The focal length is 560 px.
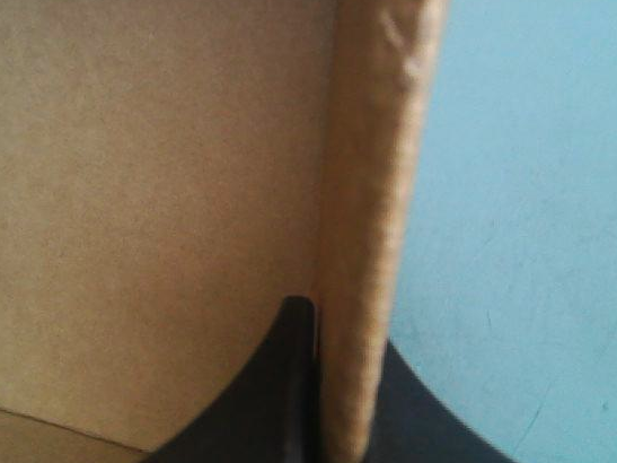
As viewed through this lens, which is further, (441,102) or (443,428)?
(441,102)

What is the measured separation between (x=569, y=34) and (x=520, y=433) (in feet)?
0.74

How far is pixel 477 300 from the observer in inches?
12.18

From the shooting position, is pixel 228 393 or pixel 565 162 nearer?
pixel 228 393

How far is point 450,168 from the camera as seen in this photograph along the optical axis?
1.035ft

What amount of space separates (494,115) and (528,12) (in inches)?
2.64

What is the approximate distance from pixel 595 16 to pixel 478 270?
167mm

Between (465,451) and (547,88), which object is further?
(547,88)

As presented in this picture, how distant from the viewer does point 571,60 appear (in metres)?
0.32

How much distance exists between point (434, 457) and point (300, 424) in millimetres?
20

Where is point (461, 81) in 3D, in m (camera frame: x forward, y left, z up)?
(0.320, -0.090, 0.087)

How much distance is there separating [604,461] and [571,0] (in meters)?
0.26

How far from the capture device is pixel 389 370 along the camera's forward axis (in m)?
0.09

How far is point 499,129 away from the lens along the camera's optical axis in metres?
0.32

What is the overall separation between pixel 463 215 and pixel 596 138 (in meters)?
0.09

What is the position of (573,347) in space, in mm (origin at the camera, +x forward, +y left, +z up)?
(307, -144, -62)

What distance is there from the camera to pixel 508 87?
1.047ft

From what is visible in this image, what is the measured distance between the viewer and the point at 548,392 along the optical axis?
1.002 ft

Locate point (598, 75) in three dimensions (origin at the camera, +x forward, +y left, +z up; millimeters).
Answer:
(319, -169, 91)

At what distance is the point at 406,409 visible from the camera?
0.08 meters

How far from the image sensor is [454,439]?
7.2cm
